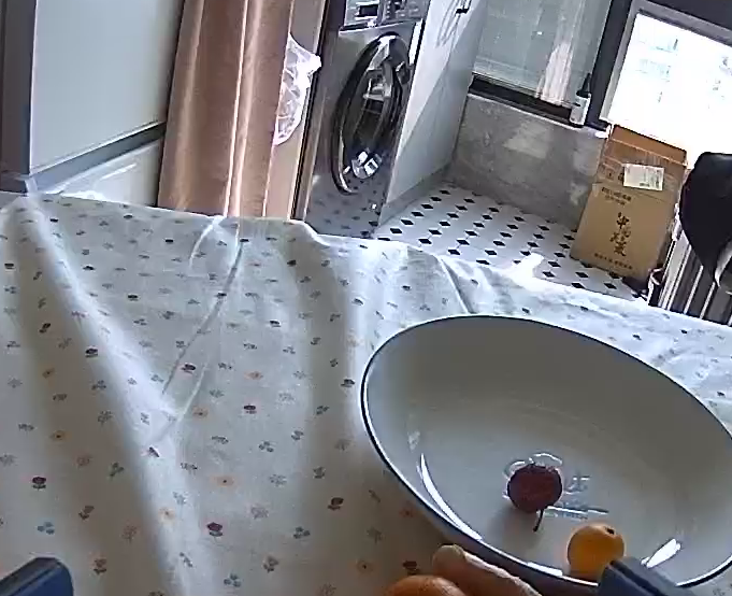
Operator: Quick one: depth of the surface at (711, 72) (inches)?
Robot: Roughly 105.2 inches.
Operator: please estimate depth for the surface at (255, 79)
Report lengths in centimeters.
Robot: 136.3 centimeters.
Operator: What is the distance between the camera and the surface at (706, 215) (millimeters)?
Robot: Approximately 1279 millimeters.
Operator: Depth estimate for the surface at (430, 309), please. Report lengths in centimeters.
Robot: Around 54.5 centimeters.
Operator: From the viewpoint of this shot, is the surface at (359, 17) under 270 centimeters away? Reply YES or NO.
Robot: YES
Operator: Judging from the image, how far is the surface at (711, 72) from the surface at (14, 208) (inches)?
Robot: It's about 107.4 inches.
